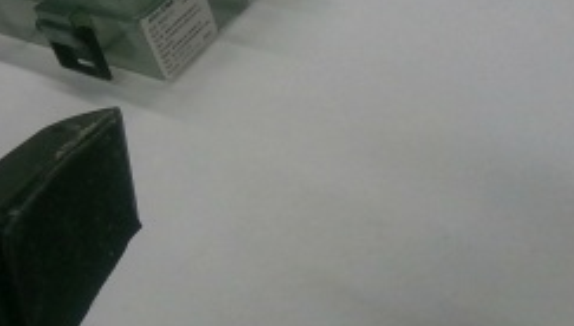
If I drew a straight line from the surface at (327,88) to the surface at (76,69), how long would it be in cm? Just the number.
10.8
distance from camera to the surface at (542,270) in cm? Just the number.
13.3
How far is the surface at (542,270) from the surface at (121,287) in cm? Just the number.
12.0
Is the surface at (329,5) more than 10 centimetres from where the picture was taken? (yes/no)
yes
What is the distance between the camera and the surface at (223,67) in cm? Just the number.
21.9
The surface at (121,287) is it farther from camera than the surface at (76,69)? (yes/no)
no
